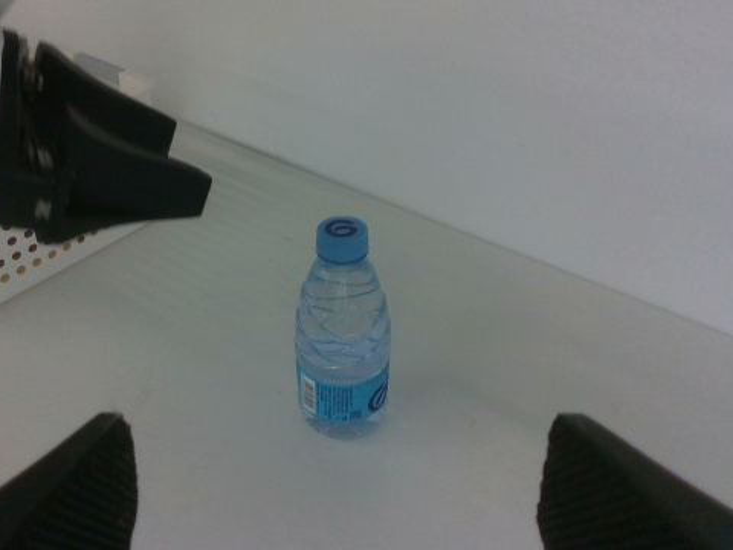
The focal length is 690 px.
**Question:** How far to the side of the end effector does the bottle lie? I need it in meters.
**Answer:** right: 0.018

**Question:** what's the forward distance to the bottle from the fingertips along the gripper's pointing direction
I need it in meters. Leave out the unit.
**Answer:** 0.298

